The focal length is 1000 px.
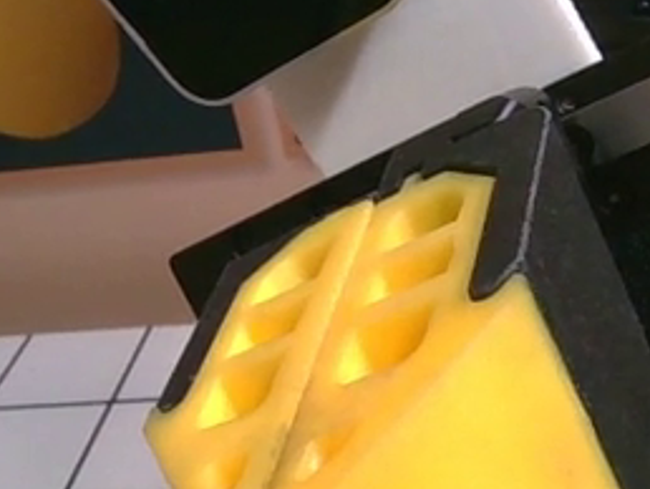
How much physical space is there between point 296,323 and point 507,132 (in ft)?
0.119

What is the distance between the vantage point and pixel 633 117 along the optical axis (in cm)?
14.8

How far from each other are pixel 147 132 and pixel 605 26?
2.047 feet

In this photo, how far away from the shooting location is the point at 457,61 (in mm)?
164

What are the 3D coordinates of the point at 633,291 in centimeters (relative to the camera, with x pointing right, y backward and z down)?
(4.6, -14.6, 0.7)

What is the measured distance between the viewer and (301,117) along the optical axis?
0.578ft

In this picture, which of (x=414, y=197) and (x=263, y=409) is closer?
(x=263, y=409)

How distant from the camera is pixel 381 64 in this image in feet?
0.549

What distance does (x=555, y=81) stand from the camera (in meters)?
0.162

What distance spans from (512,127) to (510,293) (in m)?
0.039

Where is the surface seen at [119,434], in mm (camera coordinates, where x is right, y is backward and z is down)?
(-138, -685, 129)

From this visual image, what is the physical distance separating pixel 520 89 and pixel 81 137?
689 millimetres

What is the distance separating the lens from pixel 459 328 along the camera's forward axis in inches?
3.78

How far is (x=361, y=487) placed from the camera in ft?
0.285

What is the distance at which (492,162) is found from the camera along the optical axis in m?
0.124

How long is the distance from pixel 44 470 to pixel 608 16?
1.825ft

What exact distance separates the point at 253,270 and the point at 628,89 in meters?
0.061

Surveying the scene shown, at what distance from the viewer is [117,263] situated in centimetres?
85.4

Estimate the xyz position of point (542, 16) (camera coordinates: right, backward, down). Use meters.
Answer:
(0.034, -0.159, -0.035)
